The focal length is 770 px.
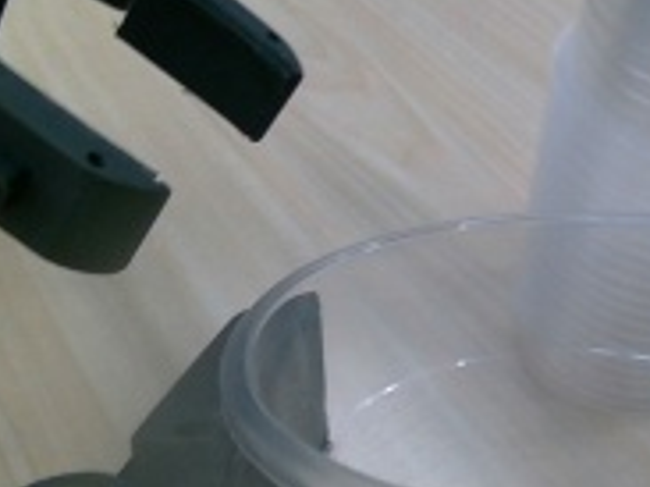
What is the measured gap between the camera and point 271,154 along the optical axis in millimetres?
308

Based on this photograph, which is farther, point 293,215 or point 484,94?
point 484,94

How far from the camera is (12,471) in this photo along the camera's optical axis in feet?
0.71

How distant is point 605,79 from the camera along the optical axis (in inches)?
6.34

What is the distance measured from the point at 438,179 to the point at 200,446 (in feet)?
0.74

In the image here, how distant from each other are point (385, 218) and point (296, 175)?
40 mm

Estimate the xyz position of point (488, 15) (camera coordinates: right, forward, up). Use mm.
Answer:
(80, 377, 111)

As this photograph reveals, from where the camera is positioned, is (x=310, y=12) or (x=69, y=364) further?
(x=310, y=12)

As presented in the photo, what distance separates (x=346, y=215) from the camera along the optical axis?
11.03 inches

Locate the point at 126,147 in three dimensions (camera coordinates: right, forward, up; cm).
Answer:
(-7.3, 31.5, 3.5)

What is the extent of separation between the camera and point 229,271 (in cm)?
26.4

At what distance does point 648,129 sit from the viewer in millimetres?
153

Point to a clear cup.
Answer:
(584,478)

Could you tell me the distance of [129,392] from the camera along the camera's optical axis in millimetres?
232

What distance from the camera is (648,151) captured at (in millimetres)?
155

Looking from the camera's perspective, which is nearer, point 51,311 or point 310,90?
point 51,311

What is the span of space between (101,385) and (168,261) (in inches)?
1.99

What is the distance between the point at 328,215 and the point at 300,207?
1.1 centimetres
